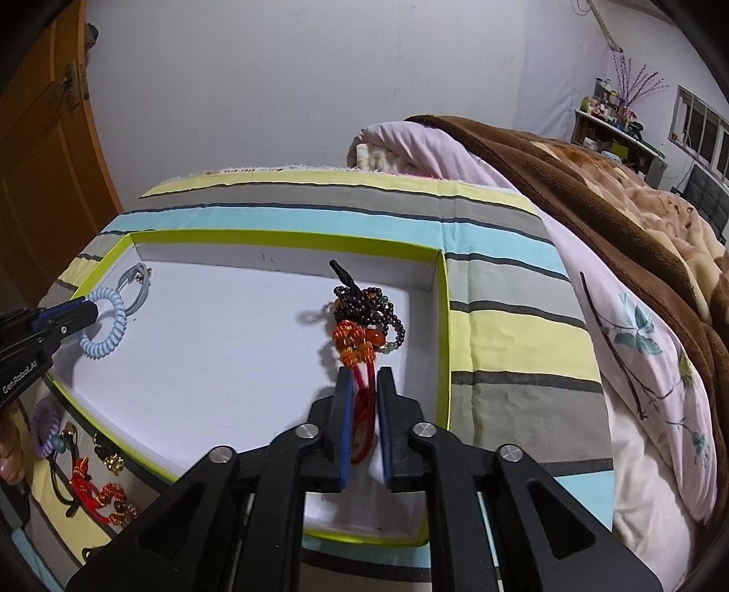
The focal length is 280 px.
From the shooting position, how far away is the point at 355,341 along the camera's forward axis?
139mm

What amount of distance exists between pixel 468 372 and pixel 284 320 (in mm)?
111

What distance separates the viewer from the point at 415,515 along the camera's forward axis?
95 millimetres

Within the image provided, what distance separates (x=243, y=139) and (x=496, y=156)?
40.50 inches

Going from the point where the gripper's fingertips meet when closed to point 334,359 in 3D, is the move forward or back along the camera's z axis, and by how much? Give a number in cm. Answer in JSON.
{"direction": "forward", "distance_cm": 1.9}

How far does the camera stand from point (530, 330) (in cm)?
15.6

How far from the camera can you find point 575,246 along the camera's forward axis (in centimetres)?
28.8

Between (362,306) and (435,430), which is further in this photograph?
(362,306)

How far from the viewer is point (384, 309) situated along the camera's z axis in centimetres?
15.6

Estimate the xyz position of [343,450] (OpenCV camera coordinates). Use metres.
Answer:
(-0.005, 0.040, 0.070)

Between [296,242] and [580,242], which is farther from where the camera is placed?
[580,242]

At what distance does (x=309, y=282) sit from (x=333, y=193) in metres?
0.137

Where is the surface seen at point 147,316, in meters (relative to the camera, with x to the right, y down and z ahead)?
(-0.163, 0.008, 0.167)

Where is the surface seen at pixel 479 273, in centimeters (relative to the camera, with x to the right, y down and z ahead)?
(8.5, -2.4, 19.2)

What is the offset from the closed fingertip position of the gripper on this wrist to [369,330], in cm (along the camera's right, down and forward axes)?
(0.2, -2.4, 1.9)

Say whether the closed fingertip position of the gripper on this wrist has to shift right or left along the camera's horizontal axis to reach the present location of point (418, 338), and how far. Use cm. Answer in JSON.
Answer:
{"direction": "right", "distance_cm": 3.1}

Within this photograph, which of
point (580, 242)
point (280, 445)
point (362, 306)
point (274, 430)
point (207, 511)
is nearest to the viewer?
point (207, 511)

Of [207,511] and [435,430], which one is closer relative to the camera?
[207,511]

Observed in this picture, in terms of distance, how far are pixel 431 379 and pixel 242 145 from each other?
4.111 ft

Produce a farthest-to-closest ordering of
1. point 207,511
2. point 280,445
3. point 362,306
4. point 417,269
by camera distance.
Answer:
1. point 417,269
2. point 362,306
3. point 280,445
4. point 207,511

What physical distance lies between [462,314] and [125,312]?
25.1 centimetres

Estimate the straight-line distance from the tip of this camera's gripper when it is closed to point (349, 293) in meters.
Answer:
0.051

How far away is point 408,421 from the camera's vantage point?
3.25 inches

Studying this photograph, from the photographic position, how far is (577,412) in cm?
11.7

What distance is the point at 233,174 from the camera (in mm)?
336

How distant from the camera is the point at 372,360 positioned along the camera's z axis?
0.134m

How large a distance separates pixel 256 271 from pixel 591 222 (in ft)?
1.724
